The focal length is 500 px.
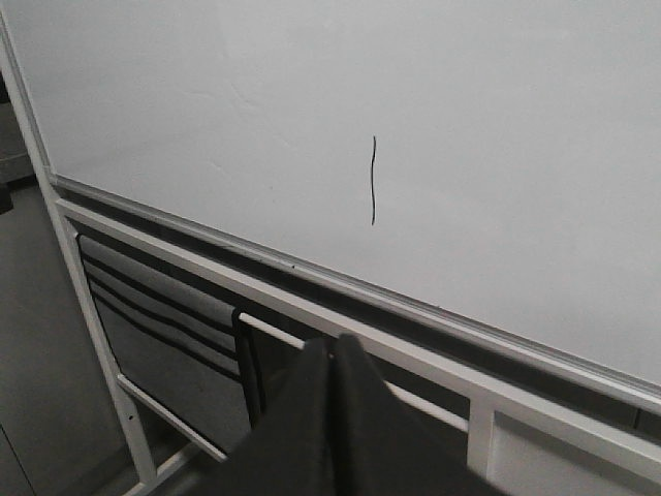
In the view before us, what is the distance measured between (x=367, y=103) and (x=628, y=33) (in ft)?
0.548

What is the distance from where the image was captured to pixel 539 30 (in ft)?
0.905

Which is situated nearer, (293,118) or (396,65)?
(396,65)

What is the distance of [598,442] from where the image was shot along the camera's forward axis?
1.129 feet

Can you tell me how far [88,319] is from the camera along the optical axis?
93.1 centimetres

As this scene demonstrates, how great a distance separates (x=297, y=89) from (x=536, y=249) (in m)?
0.217

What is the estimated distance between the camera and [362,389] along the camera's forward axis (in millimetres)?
88

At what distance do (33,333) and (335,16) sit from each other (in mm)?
927

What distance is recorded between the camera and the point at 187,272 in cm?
65.1

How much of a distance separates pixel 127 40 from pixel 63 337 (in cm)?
73.2

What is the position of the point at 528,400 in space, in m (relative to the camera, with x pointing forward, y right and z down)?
(0.375, 0.142, 0.120)

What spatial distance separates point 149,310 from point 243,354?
0.202 m

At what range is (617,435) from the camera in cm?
34.0

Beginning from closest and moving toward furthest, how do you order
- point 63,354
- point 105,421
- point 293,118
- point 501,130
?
point 501,130 < point 293,118 < point 63,354 < point 105,421

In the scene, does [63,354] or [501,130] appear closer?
[501,130]

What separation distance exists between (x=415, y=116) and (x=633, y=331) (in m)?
0.189

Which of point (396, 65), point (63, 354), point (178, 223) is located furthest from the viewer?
point (63, 354)

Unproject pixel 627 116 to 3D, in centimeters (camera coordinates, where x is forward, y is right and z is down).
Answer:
(26.5, 15.2, -6.3)

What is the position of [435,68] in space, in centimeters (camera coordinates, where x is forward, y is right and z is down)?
(32.3, 6.4, -10.7)

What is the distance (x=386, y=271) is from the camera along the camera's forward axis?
414mm

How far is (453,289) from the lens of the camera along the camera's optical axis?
0.379 metres

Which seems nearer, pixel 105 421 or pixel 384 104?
pixel 384 104

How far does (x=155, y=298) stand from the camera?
0.723m
